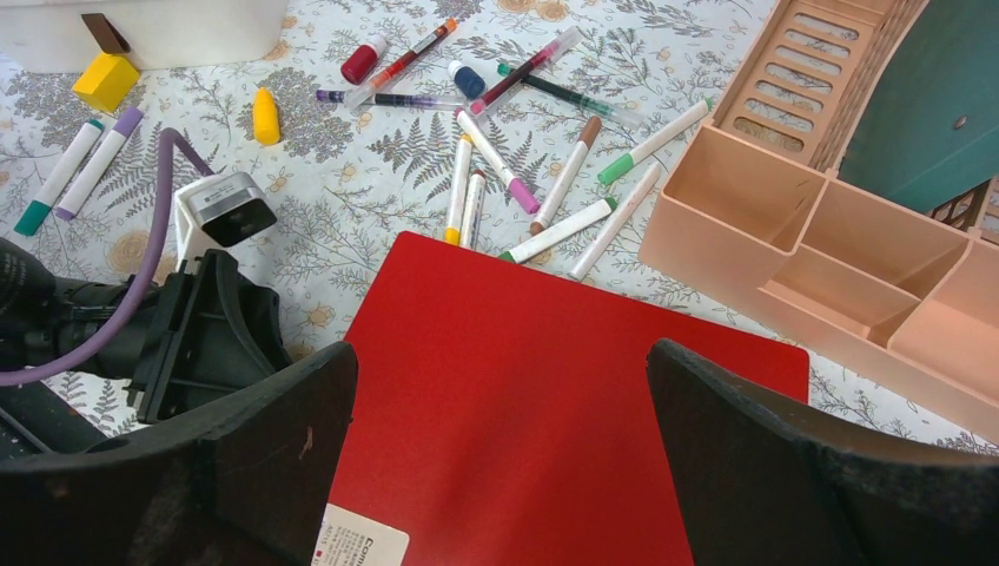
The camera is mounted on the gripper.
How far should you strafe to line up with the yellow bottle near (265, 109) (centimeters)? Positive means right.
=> -21
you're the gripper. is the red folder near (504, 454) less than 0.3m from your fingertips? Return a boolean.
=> True
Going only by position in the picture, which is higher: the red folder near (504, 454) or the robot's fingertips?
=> The robot's fingertips
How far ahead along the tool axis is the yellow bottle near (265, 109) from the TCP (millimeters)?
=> 334
